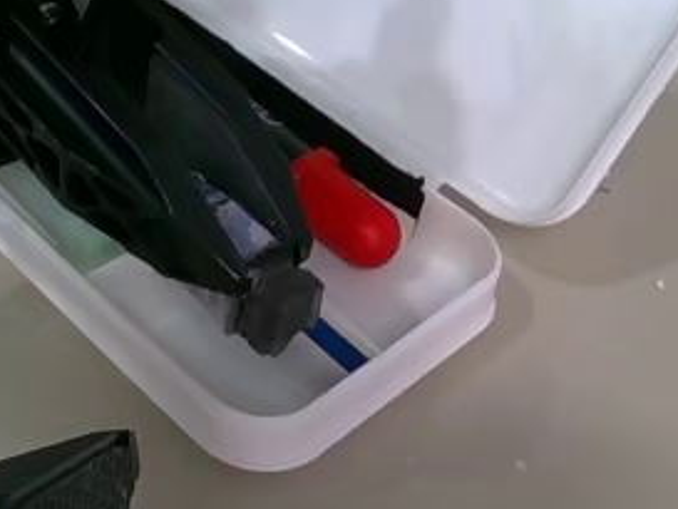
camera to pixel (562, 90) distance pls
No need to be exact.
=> Somewhere near 24 cm.
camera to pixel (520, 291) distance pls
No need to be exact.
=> Somewhere near 25 cm.
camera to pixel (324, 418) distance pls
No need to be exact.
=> Somewhere near 20 cm.
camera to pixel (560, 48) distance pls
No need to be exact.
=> Somewhere near 24 cm.
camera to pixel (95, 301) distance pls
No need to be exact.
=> Somewhere near 22 cm.
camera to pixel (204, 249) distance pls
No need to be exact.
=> Somewhere near 17 cm.
